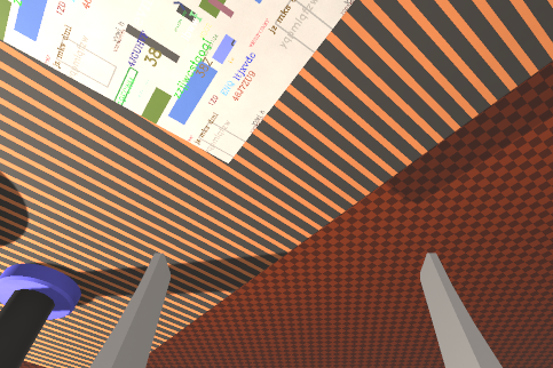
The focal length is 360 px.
**Question:** how much distance between gripper fingers and point [159, 328]
Roughly is fine.
**Answer:** 44 cm

**Question:** The gripper tips — how far from point [77, 213]? Roughly is fine.
**Answer:** 31 cm

**Question:** Measure the sideways offset of point [228, 170] from the jaws. Roughly is fine.
**Answer:** 6 cm left

**Question:** how far forward must the claw go to be level with point [228, 170]
Roughly is fine.
**Answer:** 16 cm

